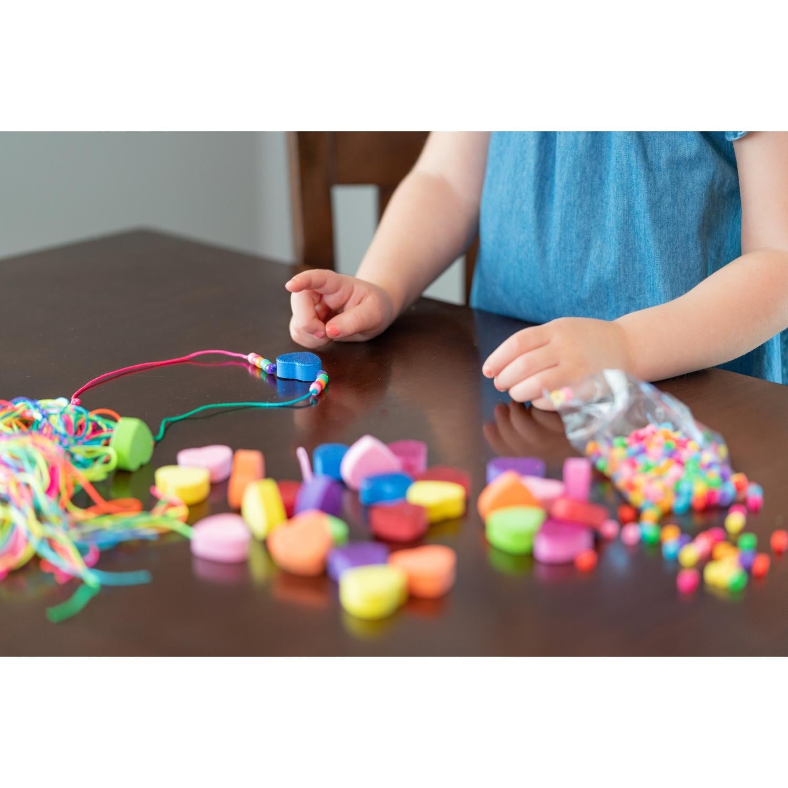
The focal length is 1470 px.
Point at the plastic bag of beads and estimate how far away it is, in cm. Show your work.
Position in the image: (647, 445)
Edges: (561, 389), (742, 499)
Size in pixels = √((742 - 561)² + (499 - 389)²) = 212 px
Actual size ≈ 11.8 cm
Distance from the camera = focal length × actual size / size in pixels = 1470 × 11.8 / 212 = 81.8 cm
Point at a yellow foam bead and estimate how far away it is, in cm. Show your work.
Position in the image: (373, 590)
Edges: (340, 595), (406, 586)
Size in pixels = √((406 - 340)² + (595 - 586)²) = 67 px
Actual size ≈ 3.1 cm
Distance from the camera = focal length × actual size / size in pixels = 1470 × 3.1 / 67 = 68.0 cm
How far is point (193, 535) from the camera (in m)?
0.729
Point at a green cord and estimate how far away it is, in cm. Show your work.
Position in the image: (223, 404)
Edges: (160, 425), (311, 395)
Size in pixels = √((311 - 160)² + (425 - 395)²) = 154 px
Actual size ≈ 9.0 cm
Distance from the camera = focal length × actual size / size in pixels = 1470 × 9.0 / 154 = 85.9 cm
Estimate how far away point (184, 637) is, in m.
0.670
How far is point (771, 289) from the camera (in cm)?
101.4
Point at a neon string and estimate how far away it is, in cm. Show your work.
Position in the image: (149, 367)
Edges: (71, 395), (242, 353)
Size in pixels = √((242 - 71)² + (395 - 353)²) = 176 px
Actual size ≈ 11.5 cm
Distance from the camera = focal length × actual size / size in pixels = 1470 × 11.5 / 176 = 96.1 cm
